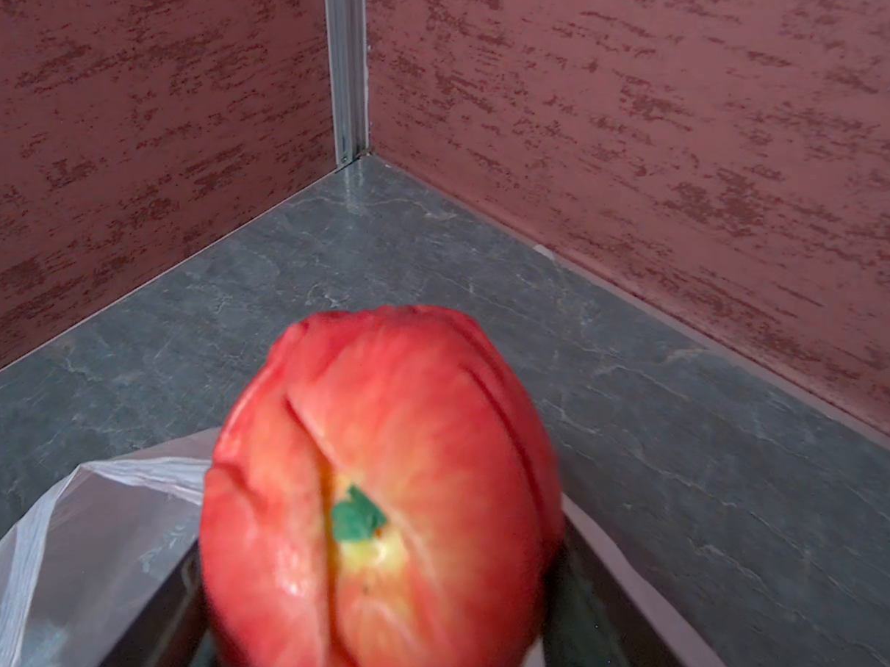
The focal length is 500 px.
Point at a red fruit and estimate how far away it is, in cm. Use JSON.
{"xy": [384, 514], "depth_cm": 7.3}
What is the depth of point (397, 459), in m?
0.075
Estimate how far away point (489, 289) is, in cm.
49.9
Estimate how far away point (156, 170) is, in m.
0.521
